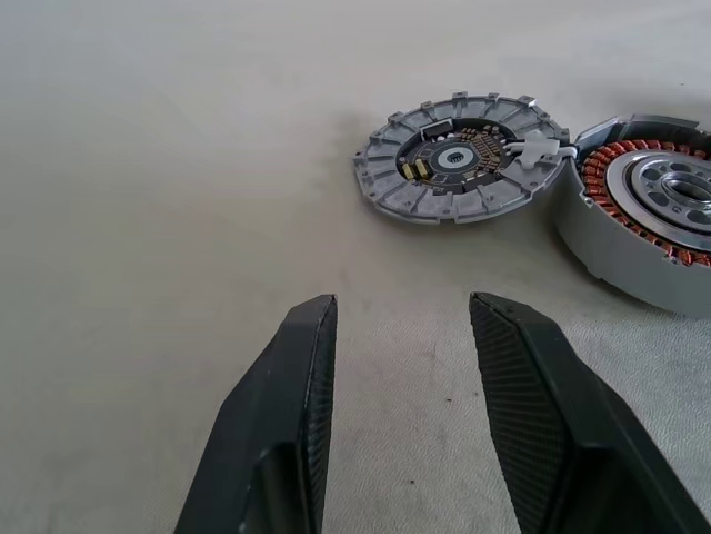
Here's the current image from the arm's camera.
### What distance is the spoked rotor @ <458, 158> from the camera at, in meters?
0.187

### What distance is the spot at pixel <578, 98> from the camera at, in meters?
0.248

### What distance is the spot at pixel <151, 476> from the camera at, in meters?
0.116

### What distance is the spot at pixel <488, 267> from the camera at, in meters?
0.165

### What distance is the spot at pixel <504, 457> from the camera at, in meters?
0.097

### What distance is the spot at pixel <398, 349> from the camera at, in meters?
0.143

